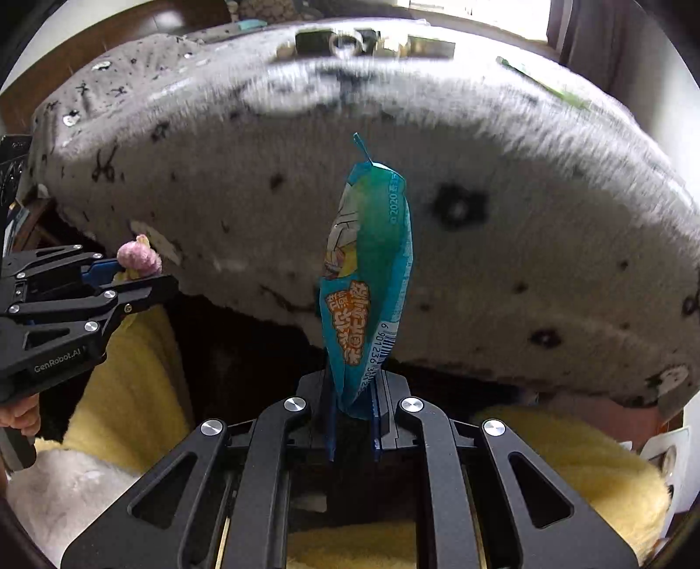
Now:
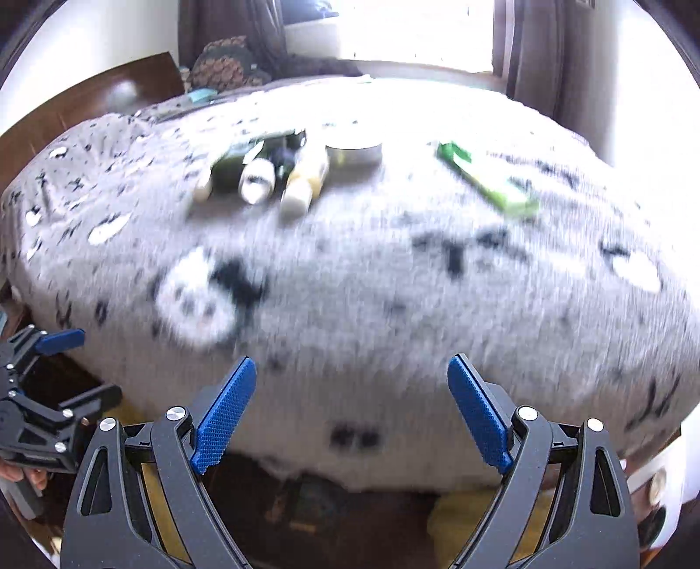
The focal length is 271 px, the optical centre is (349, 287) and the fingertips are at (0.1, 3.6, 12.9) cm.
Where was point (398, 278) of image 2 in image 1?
[489, 93]
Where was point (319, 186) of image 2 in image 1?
[405, 51]
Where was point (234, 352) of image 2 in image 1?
[339, 109]
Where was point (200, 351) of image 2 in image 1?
[297, 113]
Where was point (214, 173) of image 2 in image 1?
[299, 39]
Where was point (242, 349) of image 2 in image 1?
[348, 108]
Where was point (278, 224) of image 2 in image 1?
[374, 59]
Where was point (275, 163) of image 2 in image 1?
[361, 37]
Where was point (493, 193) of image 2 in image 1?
[554, 90]
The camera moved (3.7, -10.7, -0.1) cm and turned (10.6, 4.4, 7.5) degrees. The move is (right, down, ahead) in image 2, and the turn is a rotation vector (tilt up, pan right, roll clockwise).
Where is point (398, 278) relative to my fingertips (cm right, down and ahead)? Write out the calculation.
Same point in image 1: (489, 93)
Lens distortion: too large to triangulate
Depth ≈ 15.4 cm
Right of the camera = (x − centre x) × depth / focal length = (398 − 349) × 15.4 / 271 = 2.8 cm
Down from the camera = (y − centre y) × depth / focal length = (278 − 287) × 15.4 / 271 = -0.5 cm
Offset = (right, down, depth) − fingertips = (2.8, -0.5, 15.4) − (0.1, 3.6, 12.9) = (2.7, -4.1, 2.5) cm
Between the fingers? no
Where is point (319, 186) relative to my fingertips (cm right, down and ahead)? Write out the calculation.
Same point in image 1: (405, 51)
Lens distortion: too large to triangulate
Depth ≈ 22.5 cm
Right of the camera ≈ -2.6 cm
Down from the camera ≈ -8.9 cm
Offset = (right, down, depth) − fingertips = (-2.6, -8.9, 22.5) − (0.1, 3.6, 12.9) = (-2.7, -12.5, 9.6) cm
Between the fingers? no
